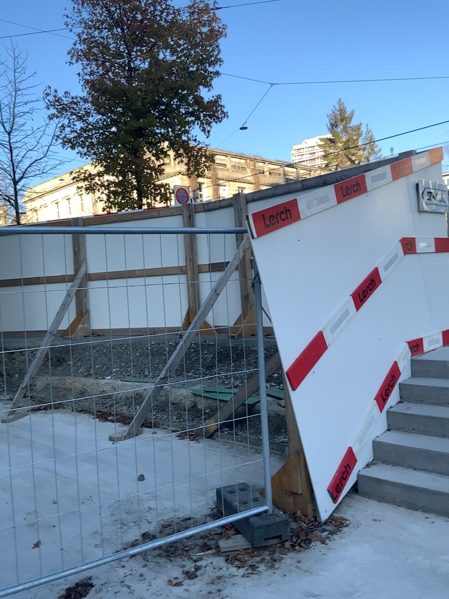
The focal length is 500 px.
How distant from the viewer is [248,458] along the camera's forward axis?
15.3ft

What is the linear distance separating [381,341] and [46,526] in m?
3.02

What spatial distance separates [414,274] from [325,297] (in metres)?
1.53

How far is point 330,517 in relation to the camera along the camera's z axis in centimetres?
333

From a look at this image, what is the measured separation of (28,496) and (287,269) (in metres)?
2.79

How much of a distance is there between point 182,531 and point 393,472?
1.60m

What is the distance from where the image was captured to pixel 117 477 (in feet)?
14.4

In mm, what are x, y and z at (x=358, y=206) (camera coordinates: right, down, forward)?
(1100, -713, 4078)

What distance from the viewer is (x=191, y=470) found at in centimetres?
443

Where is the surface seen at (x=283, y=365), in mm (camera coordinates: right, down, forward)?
(381, 461, 3189)

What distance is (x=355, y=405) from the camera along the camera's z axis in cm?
396

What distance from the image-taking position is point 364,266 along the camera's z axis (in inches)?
164

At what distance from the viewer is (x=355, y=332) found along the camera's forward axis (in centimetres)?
400

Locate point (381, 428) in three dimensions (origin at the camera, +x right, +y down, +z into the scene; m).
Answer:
(1.29, 1.10, 4.06)

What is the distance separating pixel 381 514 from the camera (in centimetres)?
340

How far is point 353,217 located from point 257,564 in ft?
8.56

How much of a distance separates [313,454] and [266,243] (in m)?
1.50

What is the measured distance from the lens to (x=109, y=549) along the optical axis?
3.19 m
